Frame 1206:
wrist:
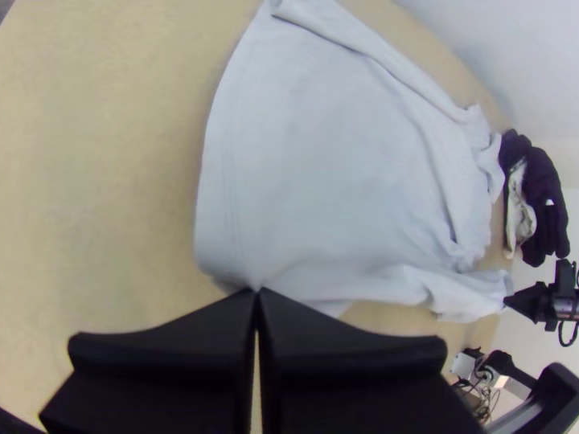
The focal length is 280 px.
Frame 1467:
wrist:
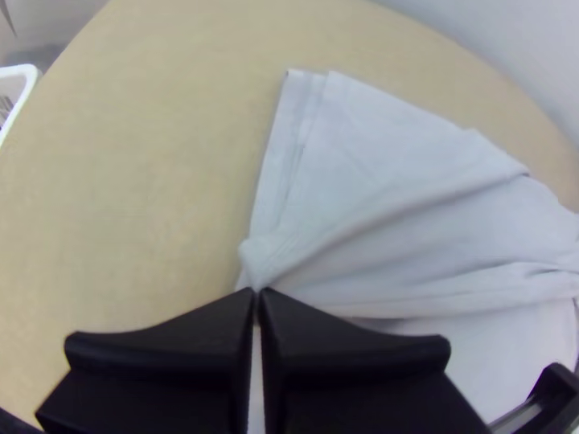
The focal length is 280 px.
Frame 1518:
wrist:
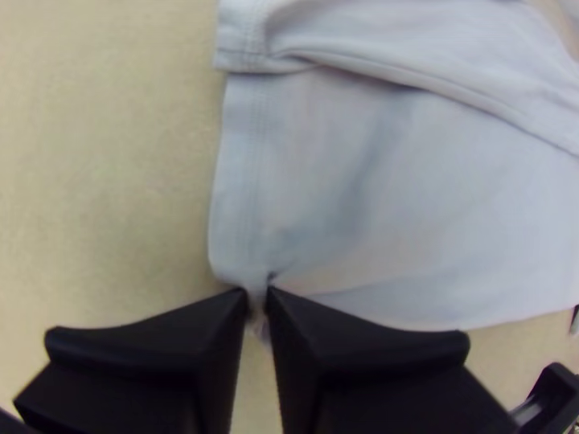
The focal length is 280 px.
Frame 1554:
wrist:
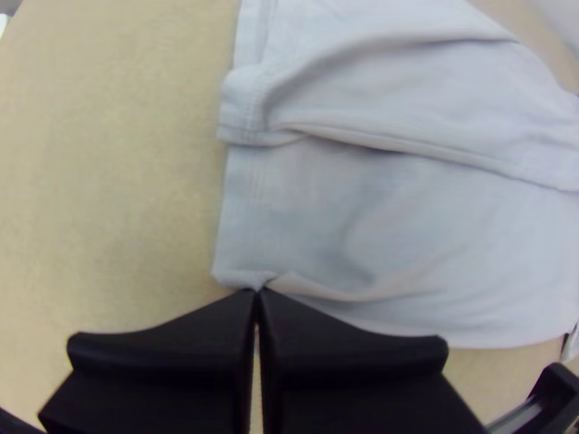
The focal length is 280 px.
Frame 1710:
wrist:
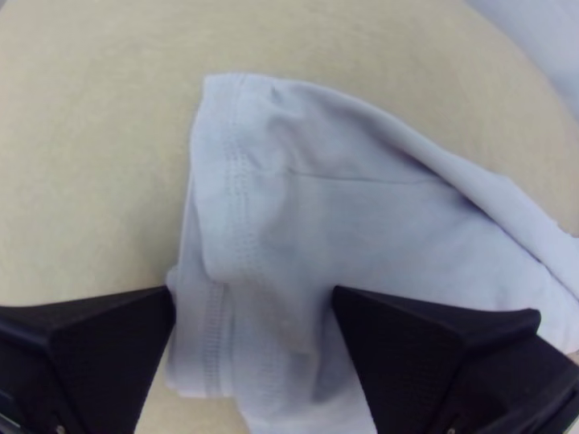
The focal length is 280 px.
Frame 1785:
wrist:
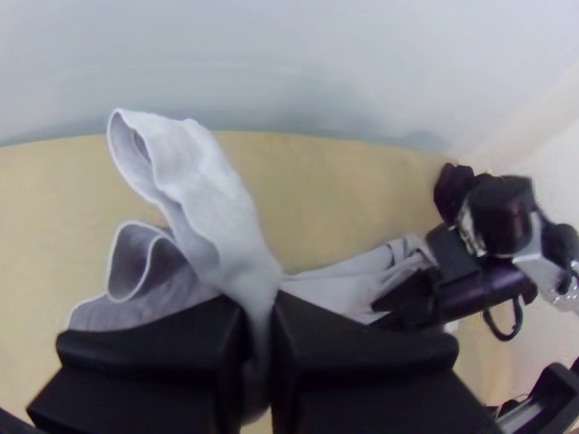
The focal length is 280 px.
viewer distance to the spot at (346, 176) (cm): 47.6
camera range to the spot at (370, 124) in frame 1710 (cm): 11.7
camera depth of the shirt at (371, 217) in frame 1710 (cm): 12.0
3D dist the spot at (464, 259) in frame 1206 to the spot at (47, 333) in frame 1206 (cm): 62.1
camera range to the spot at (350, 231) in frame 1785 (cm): 43.0
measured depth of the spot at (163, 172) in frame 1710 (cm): 11.3
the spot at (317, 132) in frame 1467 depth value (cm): 19.2
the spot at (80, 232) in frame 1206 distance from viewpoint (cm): 19.6
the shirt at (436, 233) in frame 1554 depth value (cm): 13.7
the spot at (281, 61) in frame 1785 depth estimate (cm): 35.4
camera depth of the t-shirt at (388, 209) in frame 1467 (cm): 16.8
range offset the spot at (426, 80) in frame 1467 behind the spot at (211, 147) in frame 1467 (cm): 7.1
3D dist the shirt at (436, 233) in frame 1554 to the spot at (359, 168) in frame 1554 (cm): 5.7
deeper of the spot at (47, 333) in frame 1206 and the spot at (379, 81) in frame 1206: spot at (379, 81) in frame 1206
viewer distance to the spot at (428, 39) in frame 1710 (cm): 15.8
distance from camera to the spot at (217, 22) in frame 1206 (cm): 24.0
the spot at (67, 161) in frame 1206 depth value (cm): 18.6
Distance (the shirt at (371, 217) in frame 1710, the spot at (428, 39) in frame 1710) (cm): 15.5
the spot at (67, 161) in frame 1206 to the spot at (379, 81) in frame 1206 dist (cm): 37.9
